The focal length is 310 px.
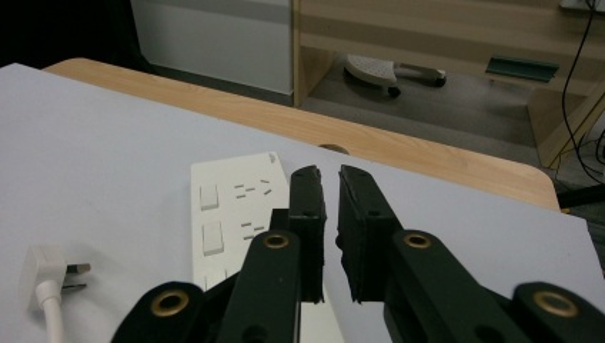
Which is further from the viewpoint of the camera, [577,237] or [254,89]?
[254,89]

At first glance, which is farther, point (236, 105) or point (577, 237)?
point (236, 105)

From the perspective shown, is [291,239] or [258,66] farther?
[258,66]

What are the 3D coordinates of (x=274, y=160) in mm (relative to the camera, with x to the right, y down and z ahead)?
(-26, -10, 301)

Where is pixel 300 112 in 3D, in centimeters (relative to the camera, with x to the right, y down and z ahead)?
(-0.2, -8.7, 45.7)

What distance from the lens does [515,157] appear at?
53.10 inches

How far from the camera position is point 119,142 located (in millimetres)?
358

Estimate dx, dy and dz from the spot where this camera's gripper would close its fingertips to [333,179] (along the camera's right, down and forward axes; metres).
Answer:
(0.023, 0.002, 0.207)

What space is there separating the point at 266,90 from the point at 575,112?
1313mm

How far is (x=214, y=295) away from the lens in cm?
6.0

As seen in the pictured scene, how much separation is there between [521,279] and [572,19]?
1219 millimetres

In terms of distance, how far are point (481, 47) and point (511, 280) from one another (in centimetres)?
119.2

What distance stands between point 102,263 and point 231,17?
1398mm

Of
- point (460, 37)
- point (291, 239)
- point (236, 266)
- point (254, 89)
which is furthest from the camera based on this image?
point (254, 89)

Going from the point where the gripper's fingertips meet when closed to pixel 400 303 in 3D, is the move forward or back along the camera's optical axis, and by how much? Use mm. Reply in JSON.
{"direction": "back", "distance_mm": 45}

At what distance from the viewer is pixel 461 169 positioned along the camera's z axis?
1.206 feet

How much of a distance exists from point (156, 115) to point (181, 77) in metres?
1.386

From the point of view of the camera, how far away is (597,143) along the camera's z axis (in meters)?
1.384

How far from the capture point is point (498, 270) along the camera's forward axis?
0.800ft

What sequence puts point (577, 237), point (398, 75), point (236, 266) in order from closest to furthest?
point (236, 266), point (577, 237), point (398, 75)

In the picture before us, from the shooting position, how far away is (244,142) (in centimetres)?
36.4

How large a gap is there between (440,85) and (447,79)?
0.127 metres

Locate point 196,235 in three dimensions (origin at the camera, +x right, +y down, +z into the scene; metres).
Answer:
(-0.080, 0.049, 0.235)

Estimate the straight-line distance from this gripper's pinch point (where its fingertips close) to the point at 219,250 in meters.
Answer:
0.139

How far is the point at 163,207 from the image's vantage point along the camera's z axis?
0.940 ft

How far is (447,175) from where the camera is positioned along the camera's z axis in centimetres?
36.0

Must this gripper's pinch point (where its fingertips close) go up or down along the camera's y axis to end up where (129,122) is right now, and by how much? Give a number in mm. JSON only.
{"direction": "up", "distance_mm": 68}
